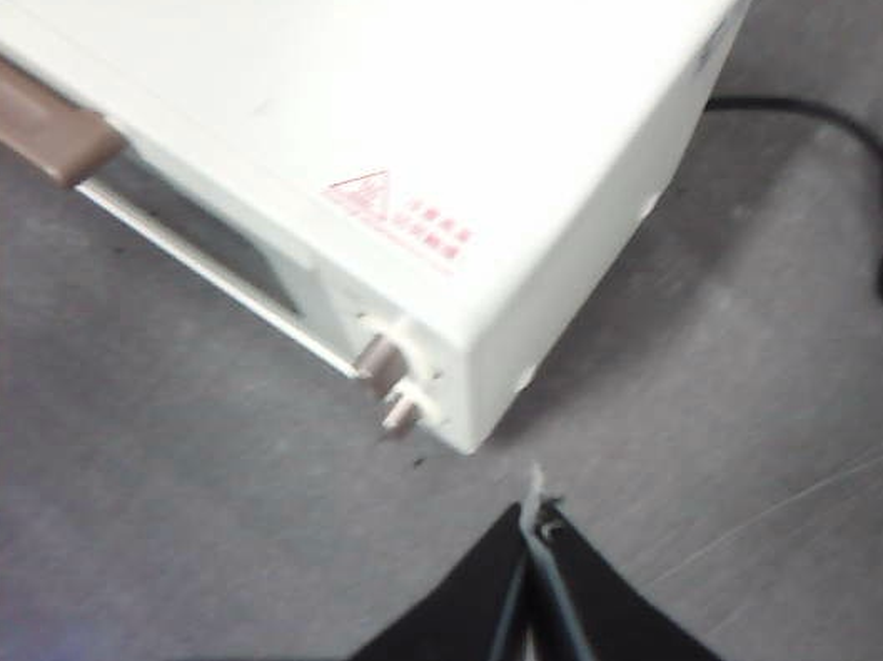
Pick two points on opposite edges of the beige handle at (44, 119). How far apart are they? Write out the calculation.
Physical size ≈ 2.4 cm
Edges: (23, 156), (59, 95)
Apparent size = √((59 - 23)² + (156 - 95)²) = 71 px
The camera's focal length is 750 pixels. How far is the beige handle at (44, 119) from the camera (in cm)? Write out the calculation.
Depth = focal length · physical size / apparent size = 750 · 2.4 / 71 = 25.4 cm
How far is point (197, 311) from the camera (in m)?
0.43
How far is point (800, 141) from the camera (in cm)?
49.6
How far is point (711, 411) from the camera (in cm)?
43.8
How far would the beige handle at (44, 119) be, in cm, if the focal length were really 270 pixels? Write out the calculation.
Depth = focal length · physical size / apparent size = 270 · 2.4 / 71 = 9.1 cm
